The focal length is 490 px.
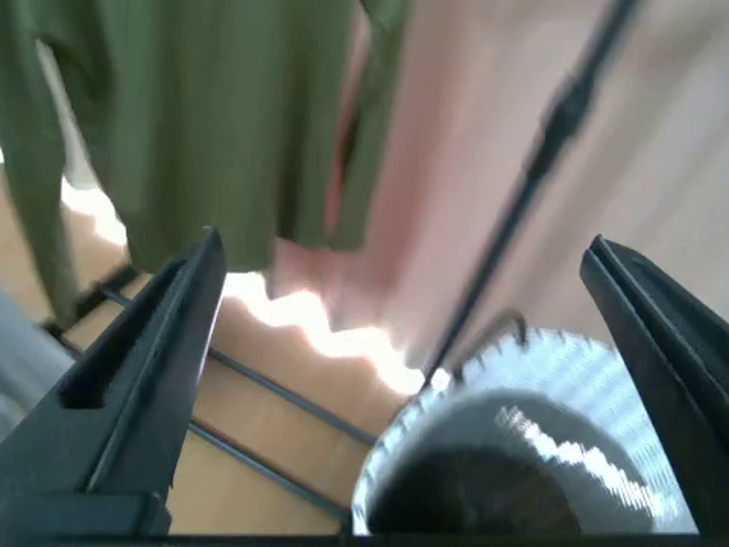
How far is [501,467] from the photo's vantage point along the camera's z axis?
880 millimetres

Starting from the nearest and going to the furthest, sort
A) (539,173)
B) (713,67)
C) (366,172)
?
(539,173)
(713,67)
(366,172)

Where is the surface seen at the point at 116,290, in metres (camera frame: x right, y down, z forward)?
(-0.556, 0.040, 1.117)

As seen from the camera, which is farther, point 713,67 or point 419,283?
point 419,283

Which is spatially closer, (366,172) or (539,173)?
(539,173)

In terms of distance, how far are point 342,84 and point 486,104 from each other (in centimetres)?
21.0

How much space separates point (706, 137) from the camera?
2.093ft

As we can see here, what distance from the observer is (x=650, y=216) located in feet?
2.40

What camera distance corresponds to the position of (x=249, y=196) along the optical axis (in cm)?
73.2

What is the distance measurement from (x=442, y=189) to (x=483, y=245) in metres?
0.13

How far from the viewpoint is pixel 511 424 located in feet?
2.74

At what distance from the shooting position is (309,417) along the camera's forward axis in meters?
1.01

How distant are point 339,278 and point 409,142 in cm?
36.2

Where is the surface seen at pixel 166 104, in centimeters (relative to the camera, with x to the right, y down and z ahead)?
(-24.1, -20.6, 60.5)

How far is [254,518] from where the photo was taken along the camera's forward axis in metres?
0.87

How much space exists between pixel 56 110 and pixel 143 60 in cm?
11.5

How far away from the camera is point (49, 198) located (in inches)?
24.34

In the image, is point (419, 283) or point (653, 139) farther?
point (419, 283)

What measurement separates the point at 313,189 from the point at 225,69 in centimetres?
22.9

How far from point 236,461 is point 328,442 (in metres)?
0.18

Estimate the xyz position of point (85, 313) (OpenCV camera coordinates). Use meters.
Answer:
(-0.598, 0.087, 1.068)

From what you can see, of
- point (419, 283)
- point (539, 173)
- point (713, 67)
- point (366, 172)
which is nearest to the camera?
point (539, 173)

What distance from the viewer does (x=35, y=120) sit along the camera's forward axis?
56.0cm
